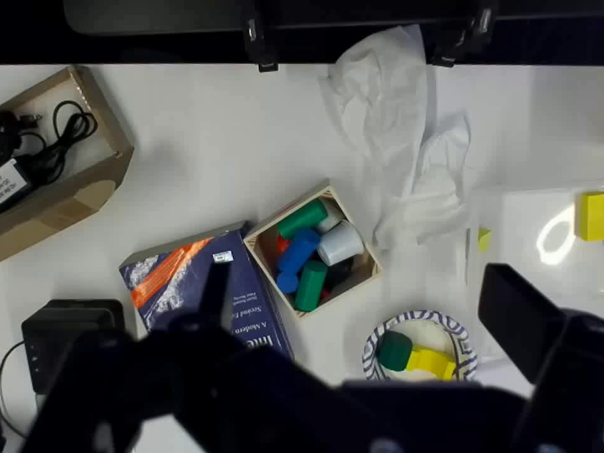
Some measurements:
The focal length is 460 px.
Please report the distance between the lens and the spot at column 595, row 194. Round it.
60cm
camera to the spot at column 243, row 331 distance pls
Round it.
64cm
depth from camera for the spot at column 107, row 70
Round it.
60cm
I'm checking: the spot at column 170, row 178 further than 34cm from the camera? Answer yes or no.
yes
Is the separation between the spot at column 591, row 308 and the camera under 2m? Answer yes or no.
yes
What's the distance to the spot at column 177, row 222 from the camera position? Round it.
64cm
